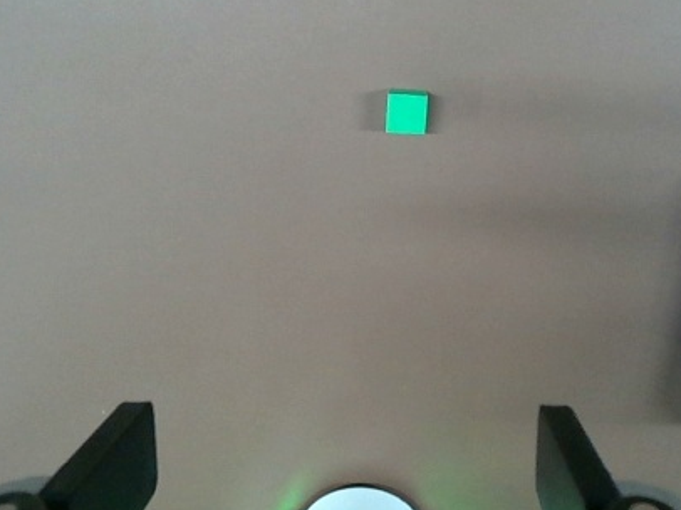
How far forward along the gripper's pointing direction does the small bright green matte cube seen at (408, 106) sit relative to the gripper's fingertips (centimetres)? That'd be 41.4 cm.
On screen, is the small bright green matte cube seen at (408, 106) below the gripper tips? No.
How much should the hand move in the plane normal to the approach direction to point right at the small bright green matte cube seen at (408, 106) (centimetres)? Go 2.6 cm to the right and 10.9 cm up.
